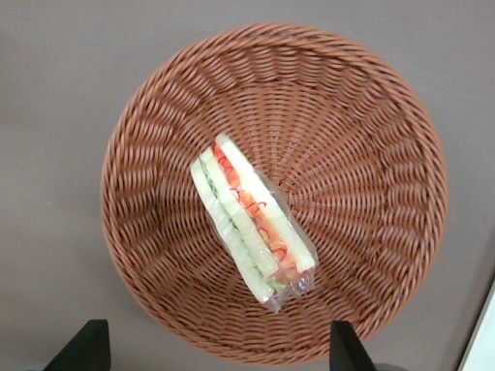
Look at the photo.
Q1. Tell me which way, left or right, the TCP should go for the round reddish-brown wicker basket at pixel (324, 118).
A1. right

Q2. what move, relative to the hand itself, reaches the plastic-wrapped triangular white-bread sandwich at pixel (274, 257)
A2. right 29mm / up 2mm / forward 96mm

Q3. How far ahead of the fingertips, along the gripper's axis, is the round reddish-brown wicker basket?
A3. ~198mm

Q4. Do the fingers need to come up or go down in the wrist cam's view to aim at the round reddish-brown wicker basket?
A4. up

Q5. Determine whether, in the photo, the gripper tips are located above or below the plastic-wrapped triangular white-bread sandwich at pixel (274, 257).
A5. below

